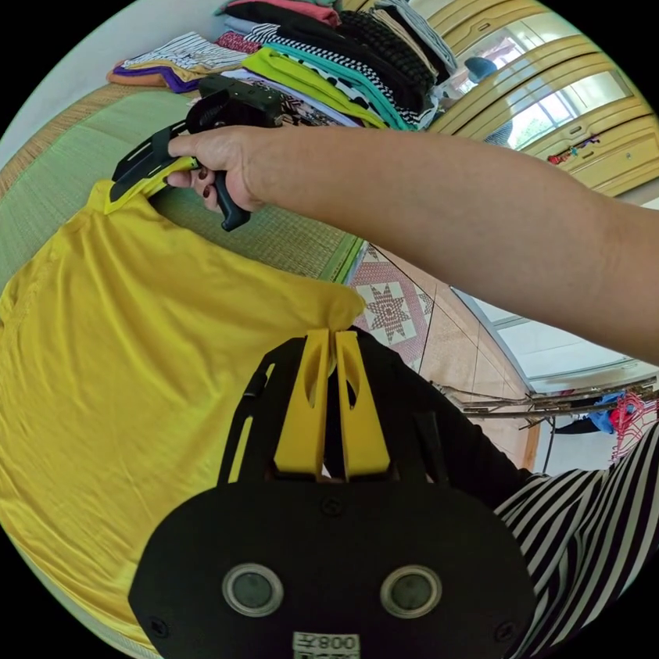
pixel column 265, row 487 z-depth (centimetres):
5
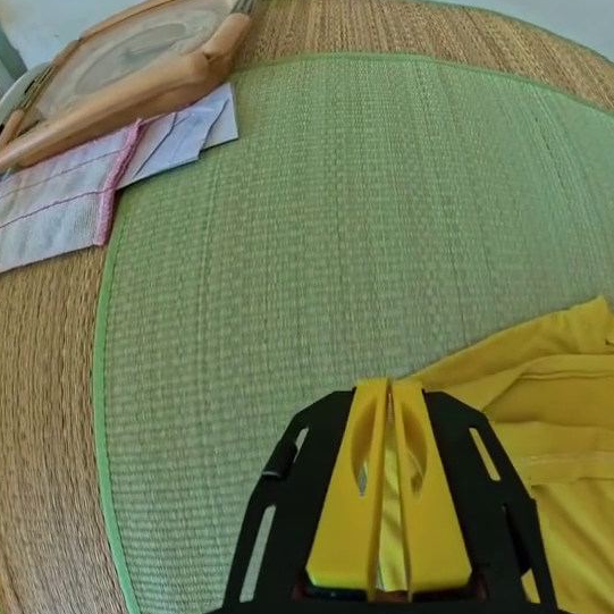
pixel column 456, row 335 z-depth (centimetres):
24
